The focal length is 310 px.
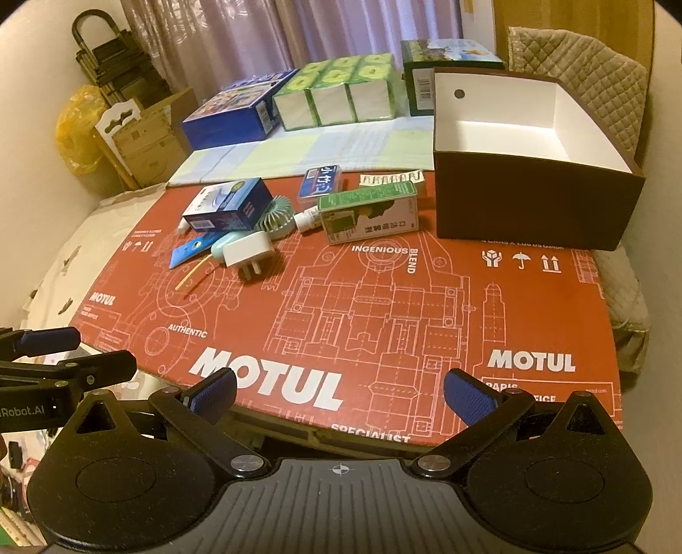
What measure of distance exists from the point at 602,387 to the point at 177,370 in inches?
17.61

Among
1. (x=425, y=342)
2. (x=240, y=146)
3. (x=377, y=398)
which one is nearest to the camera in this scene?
(x=377, y=398)

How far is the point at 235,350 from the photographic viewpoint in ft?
1.078

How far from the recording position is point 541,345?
0.843 feet

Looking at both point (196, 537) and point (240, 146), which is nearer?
point (196, 537)

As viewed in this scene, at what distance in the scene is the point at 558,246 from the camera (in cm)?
31.6

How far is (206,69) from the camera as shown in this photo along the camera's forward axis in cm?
144.7

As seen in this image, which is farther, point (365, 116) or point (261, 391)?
point (365, 116)

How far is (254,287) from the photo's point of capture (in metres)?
0.379

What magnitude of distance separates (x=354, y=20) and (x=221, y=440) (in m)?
1.738

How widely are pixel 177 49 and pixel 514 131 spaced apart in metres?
1.966

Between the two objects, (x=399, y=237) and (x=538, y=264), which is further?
(x=399, y=237)

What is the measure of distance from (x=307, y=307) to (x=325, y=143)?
1.240 ft

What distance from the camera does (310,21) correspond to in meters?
1.156

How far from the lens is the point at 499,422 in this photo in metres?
0.070

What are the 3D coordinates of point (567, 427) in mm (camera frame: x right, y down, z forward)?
(59, 34, 62)

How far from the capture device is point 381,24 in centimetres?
111.0

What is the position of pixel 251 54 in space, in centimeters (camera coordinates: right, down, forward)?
(-49.6, -134.3, 136.2)

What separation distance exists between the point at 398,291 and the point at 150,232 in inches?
19.15

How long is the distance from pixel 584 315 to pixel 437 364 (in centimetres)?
17.1

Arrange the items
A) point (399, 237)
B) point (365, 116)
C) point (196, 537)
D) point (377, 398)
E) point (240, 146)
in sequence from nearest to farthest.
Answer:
1. point (196, 537)
2. point (377, 398)
3. point (399, 237)
4. point (365, 116)
5. point (240, 146)

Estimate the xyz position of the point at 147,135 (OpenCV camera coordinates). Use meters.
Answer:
(-0.865, -0.720, 1.115)

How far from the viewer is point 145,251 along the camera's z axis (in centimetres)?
49.3
